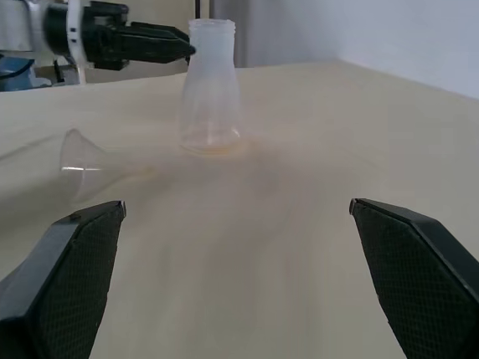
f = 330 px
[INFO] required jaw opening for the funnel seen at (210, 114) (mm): 57
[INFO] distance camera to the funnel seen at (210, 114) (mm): 355
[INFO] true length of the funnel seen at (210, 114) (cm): 13.8
